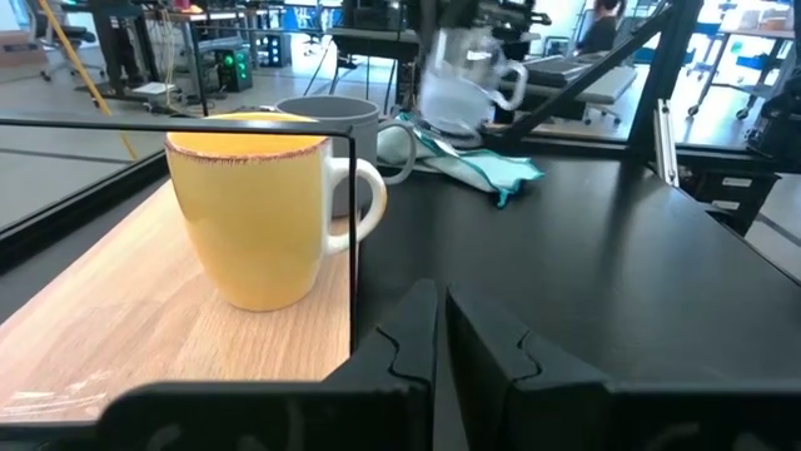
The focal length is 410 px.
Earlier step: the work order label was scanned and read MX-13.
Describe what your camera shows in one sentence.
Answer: A yellow mug with a white handle stands on a wood-patterned surface beside a black tabletop, with a grey mug and a cloth behind it and a busy workspace in the background.
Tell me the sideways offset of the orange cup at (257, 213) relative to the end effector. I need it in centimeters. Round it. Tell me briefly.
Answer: 8 centimeters left or so.
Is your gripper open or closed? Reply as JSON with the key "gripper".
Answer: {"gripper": "closed"}
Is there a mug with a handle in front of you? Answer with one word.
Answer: Yes
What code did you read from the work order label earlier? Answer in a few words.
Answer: It read MX-13
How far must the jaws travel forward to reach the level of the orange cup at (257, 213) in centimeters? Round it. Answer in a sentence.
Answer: The orange cup at (257, 213) is 10 centimeters ahead.
